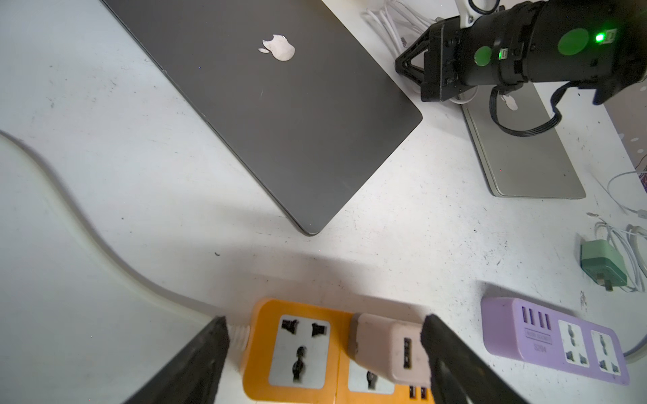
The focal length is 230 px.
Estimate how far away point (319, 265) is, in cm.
18.7
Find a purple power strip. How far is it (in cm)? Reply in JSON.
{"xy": [529, 333], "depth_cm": 20.2}
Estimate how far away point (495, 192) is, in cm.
28.9
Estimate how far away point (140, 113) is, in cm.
17.6
